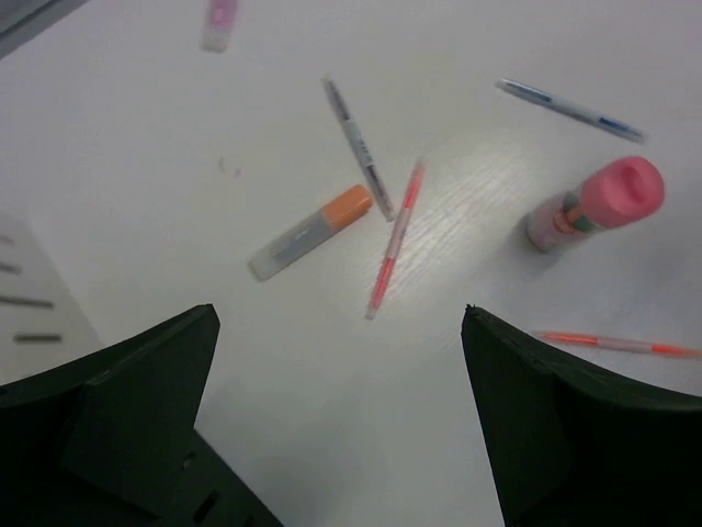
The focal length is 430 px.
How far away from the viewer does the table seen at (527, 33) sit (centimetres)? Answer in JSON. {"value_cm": 42.4}
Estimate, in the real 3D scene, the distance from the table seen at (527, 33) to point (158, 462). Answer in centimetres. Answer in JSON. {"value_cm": 47.6}
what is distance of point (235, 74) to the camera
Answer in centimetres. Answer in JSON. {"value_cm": 40.6}
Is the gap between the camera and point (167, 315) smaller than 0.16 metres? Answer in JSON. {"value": false}
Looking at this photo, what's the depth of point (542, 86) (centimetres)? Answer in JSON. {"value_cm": 41.5}
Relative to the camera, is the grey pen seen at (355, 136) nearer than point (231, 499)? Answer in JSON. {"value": false}
